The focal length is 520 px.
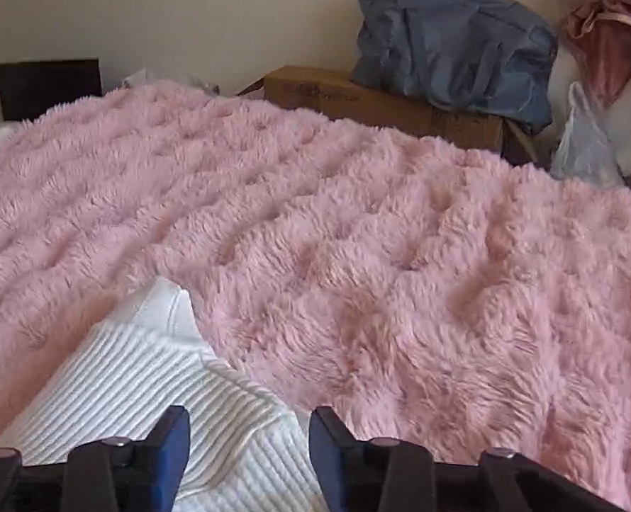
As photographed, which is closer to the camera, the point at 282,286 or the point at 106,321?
the point at 106,321

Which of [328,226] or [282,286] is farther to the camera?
[328,226]

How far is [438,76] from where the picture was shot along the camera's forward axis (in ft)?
3.935

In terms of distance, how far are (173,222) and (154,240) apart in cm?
3.6

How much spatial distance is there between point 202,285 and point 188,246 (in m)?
0.063

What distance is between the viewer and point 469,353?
31.0cm

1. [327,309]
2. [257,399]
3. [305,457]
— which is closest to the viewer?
[305,457]

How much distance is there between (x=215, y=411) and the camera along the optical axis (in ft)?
0.797

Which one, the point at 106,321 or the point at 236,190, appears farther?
the point at 236,190

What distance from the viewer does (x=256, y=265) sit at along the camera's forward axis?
1.303 ft

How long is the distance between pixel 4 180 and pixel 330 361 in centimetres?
42.5

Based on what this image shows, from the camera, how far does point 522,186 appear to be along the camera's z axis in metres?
0.595

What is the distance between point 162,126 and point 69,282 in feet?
1.108

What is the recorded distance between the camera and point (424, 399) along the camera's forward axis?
11.28 inches

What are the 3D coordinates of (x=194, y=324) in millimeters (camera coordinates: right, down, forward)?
(-72, 41, 306)

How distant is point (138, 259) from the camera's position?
1.310ft

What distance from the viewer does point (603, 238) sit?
49.4 centimetres

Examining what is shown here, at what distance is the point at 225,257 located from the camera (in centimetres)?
41.2

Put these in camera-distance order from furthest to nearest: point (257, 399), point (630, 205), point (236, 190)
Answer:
point (630, 205), point (236, 190), point (257, 399)

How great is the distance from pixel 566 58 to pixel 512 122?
9.73 inches

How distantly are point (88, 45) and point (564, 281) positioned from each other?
76.86 inches

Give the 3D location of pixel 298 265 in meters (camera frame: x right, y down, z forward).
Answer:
(-0.012, 0.007, 0.399)

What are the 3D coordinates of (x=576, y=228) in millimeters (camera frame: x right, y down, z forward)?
(271, -32, 499)
